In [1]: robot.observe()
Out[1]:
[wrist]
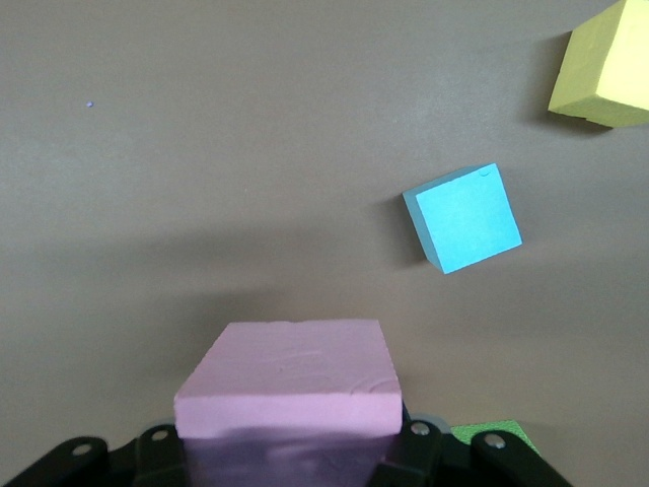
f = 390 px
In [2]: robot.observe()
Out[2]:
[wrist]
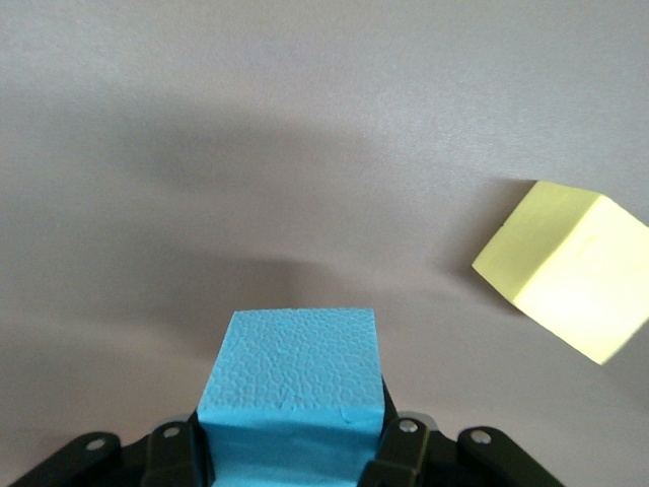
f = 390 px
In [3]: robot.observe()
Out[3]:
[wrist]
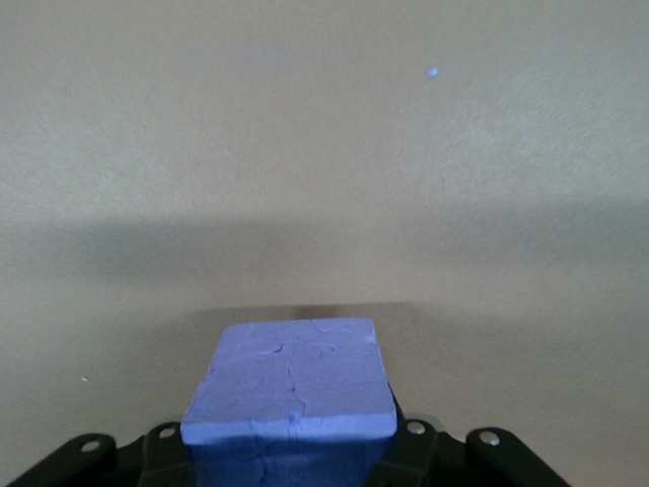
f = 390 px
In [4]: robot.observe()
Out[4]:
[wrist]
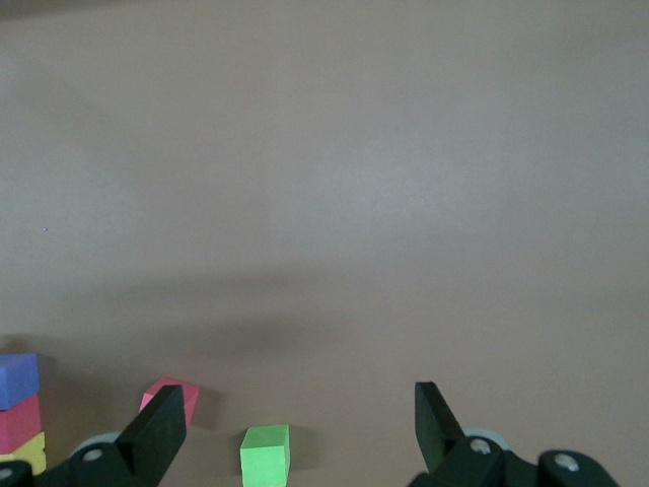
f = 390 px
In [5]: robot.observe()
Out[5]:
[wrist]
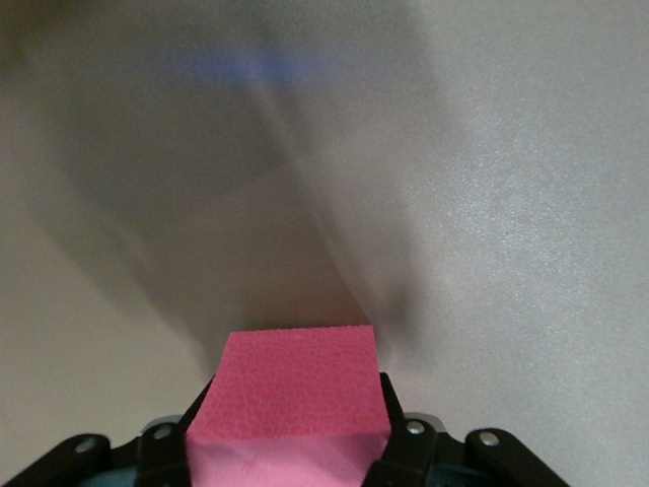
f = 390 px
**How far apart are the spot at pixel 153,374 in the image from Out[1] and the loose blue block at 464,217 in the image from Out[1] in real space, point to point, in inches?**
Around 12 inches

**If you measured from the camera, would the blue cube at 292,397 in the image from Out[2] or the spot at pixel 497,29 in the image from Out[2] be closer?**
The blue cube at 292,397 in the image from Out[2]

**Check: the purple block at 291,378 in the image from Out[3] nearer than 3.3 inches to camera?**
No

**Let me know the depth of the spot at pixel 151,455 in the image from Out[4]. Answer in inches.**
Around 5 inches

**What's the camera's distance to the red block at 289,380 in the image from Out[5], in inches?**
Around 5 inches

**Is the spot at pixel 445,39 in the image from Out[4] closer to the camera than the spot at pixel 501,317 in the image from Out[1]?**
No

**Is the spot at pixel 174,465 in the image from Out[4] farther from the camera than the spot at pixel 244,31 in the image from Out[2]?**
Yes

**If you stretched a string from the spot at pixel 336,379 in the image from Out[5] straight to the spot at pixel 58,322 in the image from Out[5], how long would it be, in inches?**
Around 6 inches

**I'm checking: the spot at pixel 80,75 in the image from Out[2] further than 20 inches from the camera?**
No

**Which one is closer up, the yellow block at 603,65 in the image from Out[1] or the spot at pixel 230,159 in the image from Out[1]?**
The yellow block at 603,65 in the image from Out[1]

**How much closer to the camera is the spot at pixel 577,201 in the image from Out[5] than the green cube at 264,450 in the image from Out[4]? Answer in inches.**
15 inches

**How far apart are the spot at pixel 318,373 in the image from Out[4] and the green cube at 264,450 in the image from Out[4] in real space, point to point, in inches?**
Around 5 inches

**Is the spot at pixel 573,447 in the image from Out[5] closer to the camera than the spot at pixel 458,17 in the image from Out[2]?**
Yes

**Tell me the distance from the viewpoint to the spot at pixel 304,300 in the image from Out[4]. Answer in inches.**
Around 23 inches

